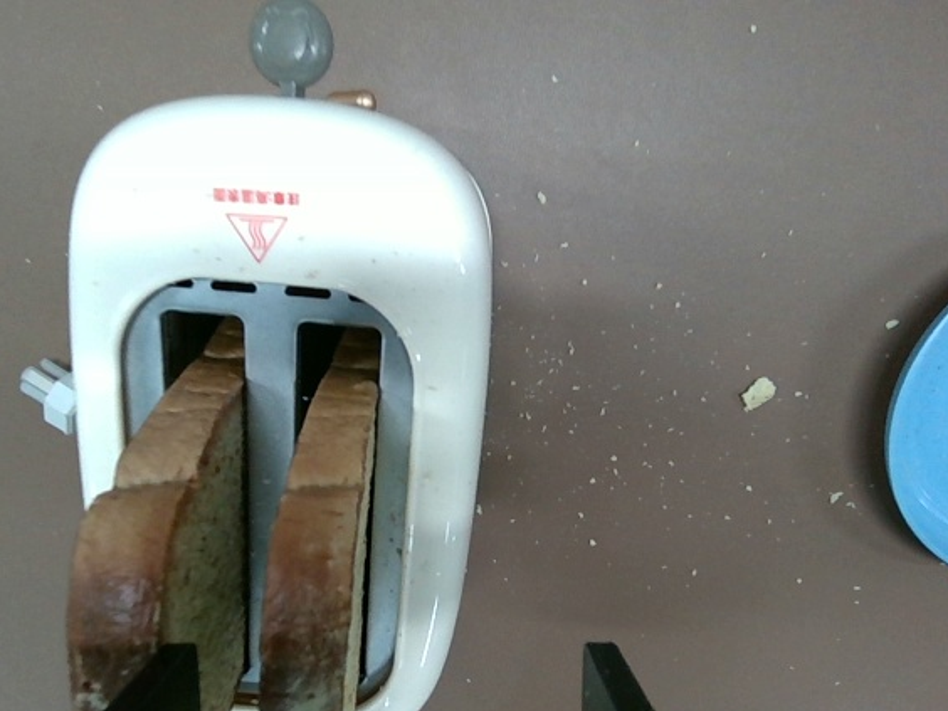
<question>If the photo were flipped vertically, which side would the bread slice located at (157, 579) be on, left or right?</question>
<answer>left</answer>
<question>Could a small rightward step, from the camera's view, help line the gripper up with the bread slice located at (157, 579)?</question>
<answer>no</answer>
